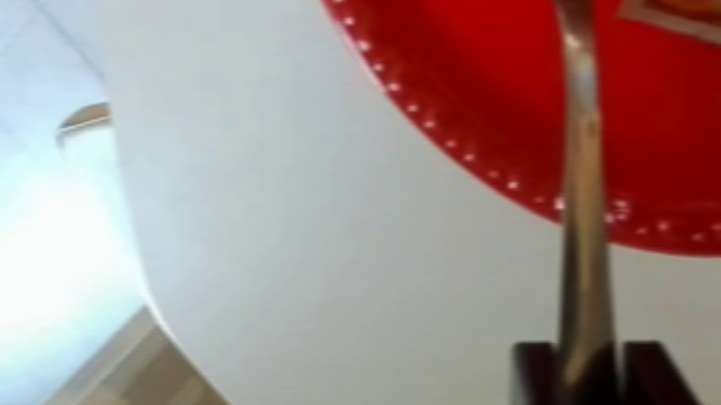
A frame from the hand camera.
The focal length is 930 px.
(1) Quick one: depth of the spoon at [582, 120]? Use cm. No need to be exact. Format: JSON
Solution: {"value_cm": 17}
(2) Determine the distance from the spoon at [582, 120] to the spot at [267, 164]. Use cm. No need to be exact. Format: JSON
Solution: {"value_cm": 13}
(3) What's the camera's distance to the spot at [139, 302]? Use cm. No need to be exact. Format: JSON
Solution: {"value_cm": 157}
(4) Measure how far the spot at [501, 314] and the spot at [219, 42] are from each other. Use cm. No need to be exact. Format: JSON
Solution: {"value_cm": 11}
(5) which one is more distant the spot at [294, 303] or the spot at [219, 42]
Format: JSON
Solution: {"value": "spot at [294, 303]"}
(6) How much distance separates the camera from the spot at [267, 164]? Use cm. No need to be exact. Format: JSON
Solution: {"value_cm": 28}
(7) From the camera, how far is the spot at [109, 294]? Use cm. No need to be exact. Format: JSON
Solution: {"value_cm": 159}
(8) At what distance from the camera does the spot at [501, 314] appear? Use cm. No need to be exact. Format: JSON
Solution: {"value_cm": 27}
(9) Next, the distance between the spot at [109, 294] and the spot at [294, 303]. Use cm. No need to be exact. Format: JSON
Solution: {"value_cm": 135}
